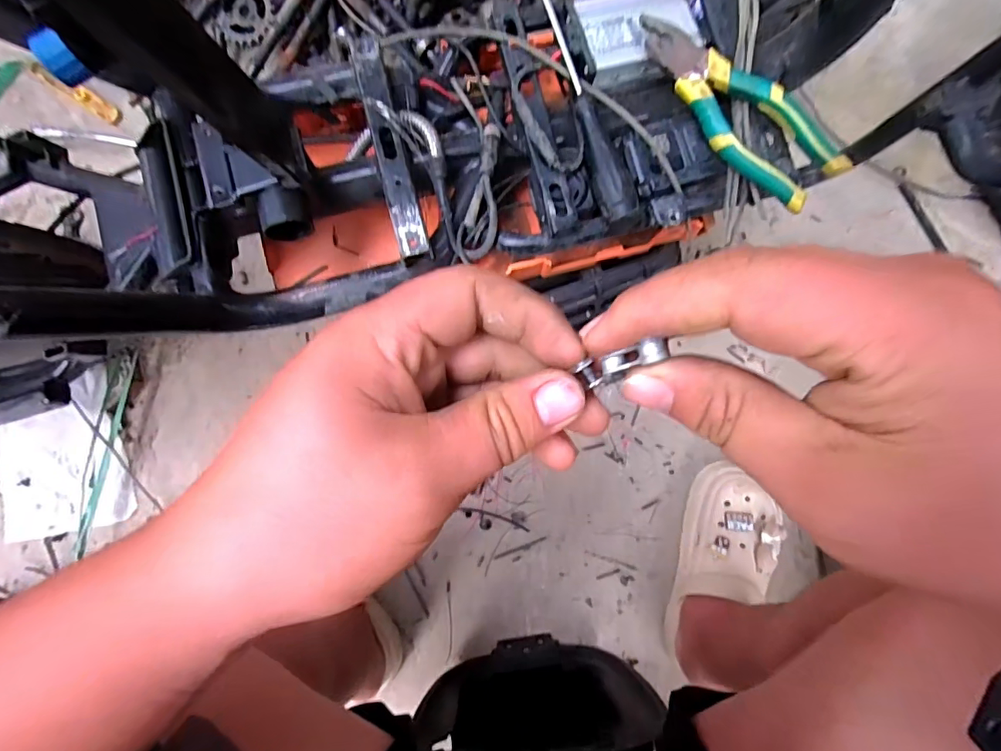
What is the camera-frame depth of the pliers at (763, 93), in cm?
38.9
